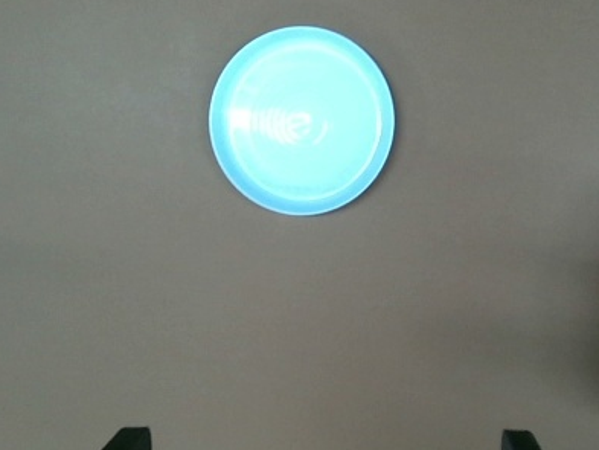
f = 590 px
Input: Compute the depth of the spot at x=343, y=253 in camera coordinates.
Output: 0.617 metres
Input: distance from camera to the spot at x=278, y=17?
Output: 0.607 metres
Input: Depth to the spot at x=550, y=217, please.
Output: 0.581 metres
